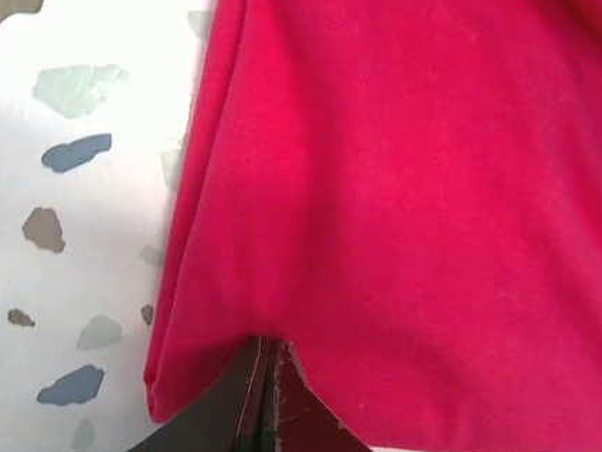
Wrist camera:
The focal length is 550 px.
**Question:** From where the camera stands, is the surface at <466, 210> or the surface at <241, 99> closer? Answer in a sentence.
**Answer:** The surface at <241, 99> is closer.

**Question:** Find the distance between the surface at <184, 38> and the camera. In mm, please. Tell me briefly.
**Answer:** About 137 mm.

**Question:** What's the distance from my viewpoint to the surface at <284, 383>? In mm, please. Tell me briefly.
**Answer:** Depth: 107 mm.

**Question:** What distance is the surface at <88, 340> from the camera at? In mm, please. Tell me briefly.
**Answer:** Around 135 mm.

